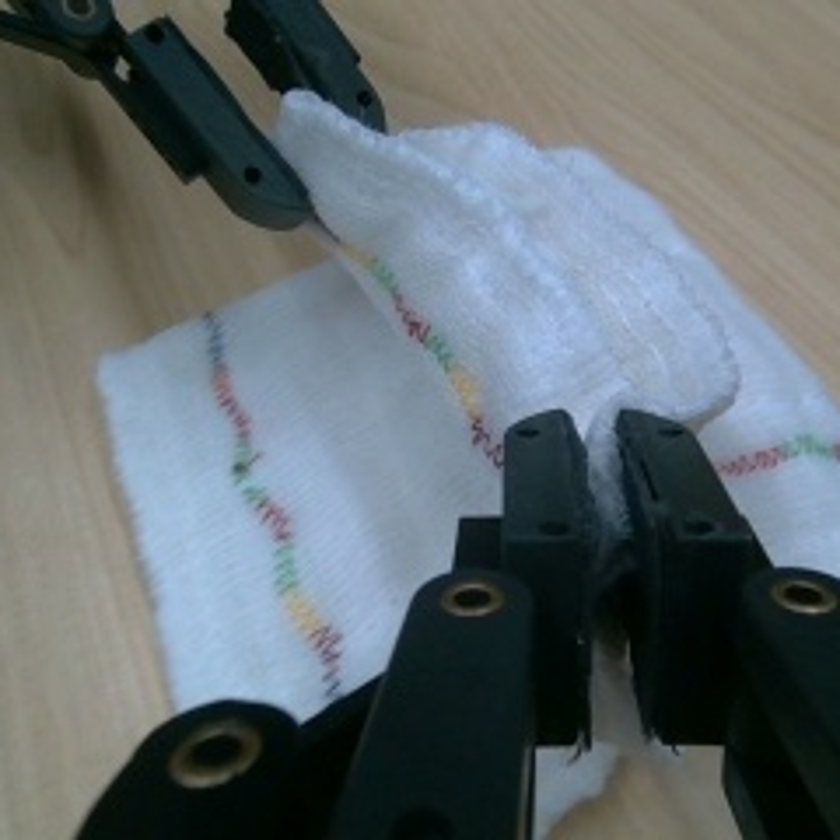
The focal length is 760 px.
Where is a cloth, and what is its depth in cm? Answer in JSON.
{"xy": [519, 295], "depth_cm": 10.5}
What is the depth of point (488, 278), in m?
0.109
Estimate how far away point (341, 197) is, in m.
0.128
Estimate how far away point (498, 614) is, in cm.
6.4
